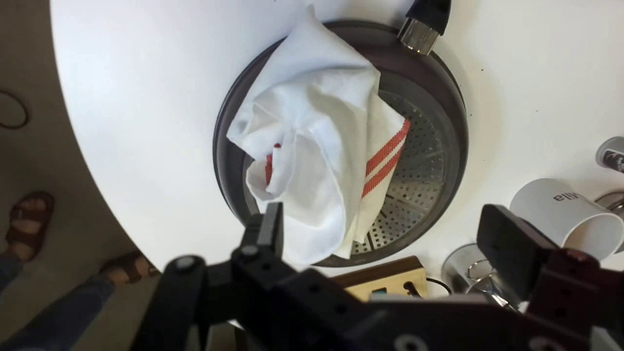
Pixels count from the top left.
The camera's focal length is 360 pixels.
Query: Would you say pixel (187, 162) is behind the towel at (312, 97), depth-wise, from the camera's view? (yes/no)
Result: Yes
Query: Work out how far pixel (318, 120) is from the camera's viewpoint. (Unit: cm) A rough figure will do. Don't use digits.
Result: Thirty centimetres
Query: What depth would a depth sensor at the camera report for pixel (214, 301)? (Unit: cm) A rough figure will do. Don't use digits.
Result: Eleven centimetres
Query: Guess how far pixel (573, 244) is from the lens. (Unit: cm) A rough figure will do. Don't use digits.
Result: Forty-eight centimetres
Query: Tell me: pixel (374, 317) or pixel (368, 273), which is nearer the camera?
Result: Pixel (374, 317)
